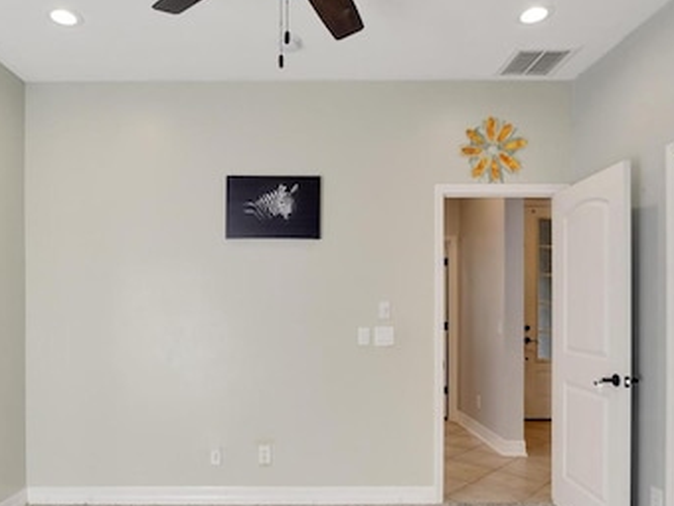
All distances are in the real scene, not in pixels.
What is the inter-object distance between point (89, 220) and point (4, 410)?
1.27 m

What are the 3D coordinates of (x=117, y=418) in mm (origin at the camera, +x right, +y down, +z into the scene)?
(-1438, 1079, 3189)

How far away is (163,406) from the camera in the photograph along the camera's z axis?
3.22 meters

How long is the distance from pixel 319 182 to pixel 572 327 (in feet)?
5.80

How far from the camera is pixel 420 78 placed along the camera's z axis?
3.40m

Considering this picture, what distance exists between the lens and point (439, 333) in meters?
3.36

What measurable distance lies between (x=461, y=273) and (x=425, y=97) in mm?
2523

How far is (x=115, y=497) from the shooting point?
3149 millimetres

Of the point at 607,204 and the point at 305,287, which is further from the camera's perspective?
the point at 305,287

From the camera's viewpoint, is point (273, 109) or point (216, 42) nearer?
point (216, 42)

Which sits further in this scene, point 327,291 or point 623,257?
point 327,291

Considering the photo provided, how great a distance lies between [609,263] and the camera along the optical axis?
9.04ft

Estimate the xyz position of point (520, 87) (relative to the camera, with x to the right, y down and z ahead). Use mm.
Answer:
(1185, -1070, 3462)

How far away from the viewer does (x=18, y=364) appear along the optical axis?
3077mm

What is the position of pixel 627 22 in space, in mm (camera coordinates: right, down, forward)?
(1471, -1170, 2755)

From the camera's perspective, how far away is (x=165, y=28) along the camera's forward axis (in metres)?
2.66

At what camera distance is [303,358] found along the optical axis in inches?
130

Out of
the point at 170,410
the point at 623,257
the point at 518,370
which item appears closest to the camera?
the point at 623,257

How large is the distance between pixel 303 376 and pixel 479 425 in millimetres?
2434

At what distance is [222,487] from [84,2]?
2.87 metres

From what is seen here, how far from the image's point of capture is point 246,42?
9.27 feet

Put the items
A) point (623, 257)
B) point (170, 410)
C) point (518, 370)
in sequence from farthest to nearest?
point (518, 370)
point (170, 410)
point (623, 257)

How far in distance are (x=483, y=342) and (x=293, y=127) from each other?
2812 millimetres
